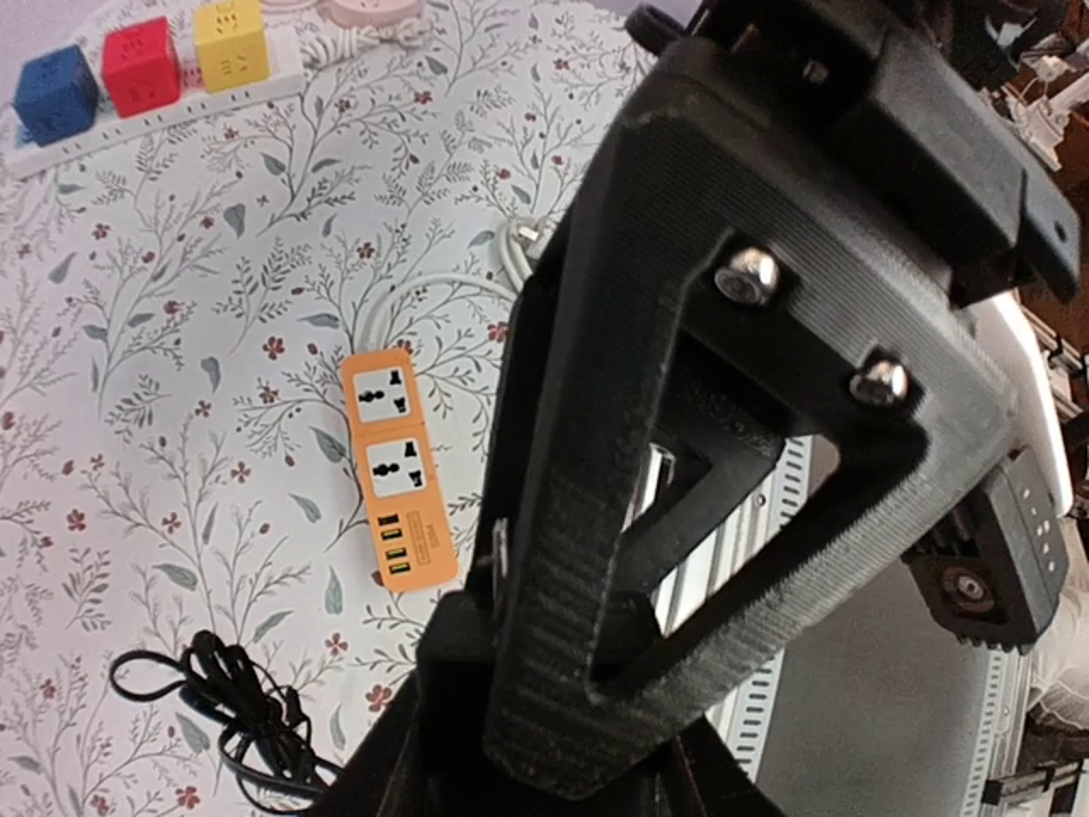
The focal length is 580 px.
> The orange power strip: how wide?
(a) 48 mm
(b) 25 mm
(a) 48 mm
> I need the length of the orange power strip.
(a) 155 mm
(b) 231 mm
(c) 345 mm
(d) 513 mm
(a) 155 mm
> What distance is there between the orange power strip @ x=395, y=467 and the blue cube @ x=74, y=106?
(a) 411 mm
(b) 229 mm
(c) 1330 mm
(d) 739 mm
(a) 411 mm
> The orange power strip is how far from the camera?
(a) 361 mm
(b) 190 mm
(c) 100 mm
(a) 361 mm
